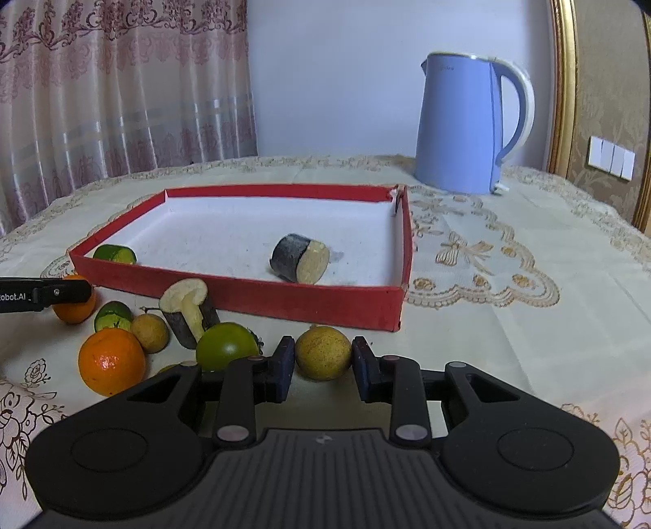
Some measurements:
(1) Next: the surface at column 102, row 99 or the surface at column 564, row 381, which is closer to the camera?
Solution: the surface at column 564, row 381
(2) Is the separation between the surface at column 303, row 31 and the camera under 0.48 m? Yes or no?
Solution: no
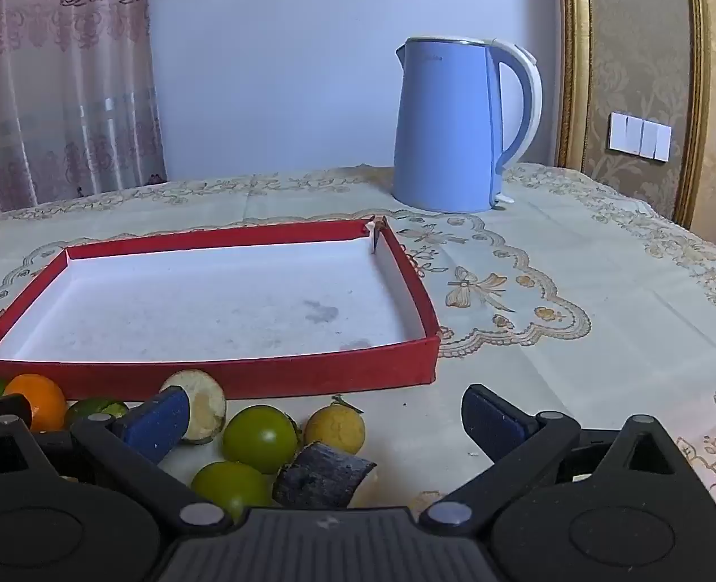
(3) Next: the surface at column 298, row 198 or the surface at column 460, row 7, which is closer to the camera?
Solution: the surface at column 298, row 198
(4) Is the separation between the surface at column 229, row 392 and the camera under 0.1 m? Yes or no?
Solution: no
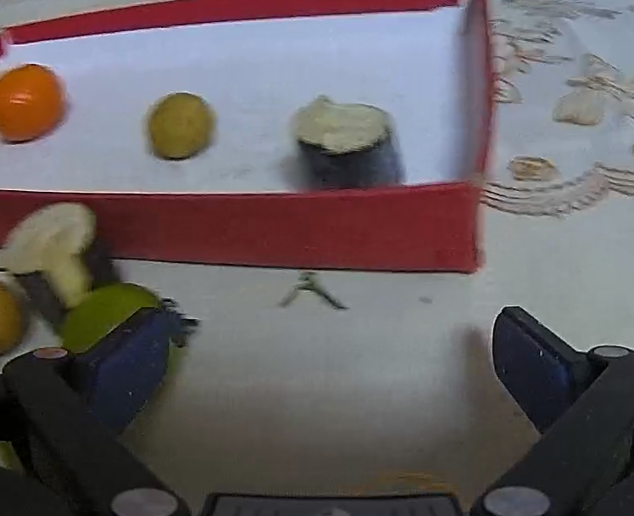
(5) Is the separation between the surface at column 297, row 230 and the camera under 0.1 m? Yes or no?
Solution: no
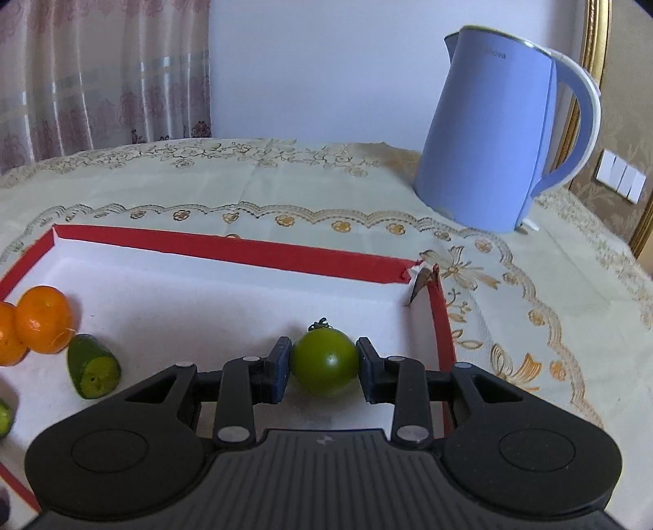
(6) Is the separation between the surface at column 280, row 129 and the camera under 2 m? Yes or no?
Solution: yes
